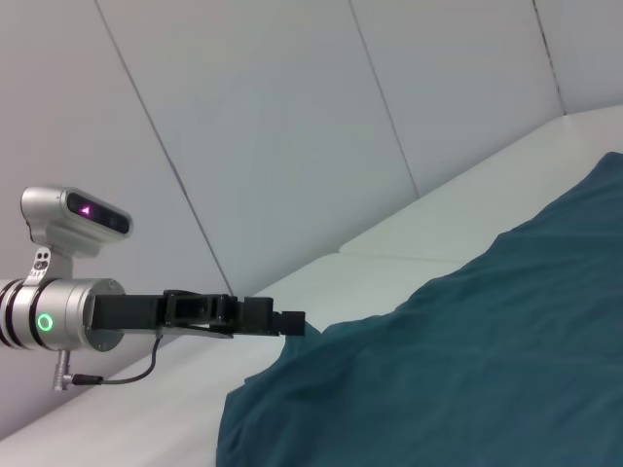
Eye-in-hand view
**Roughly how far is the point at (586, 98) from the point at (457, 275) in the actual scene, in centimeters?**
Just about 70.4 centimeters.

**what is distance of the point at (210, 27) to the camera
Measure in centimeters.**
The camera is 88.4 centimeters from the point at (210, 27).

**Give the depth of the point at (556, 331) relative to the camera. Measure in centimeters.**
Close to 47.4 centimeters.

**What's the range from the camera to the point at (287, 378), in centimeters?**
The depth is 55.6 centimeters.

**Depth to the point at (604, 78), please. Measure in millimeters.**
I'd estimate 1108 millimeters.

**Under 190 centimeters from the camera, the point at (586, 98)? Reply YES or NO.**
YES

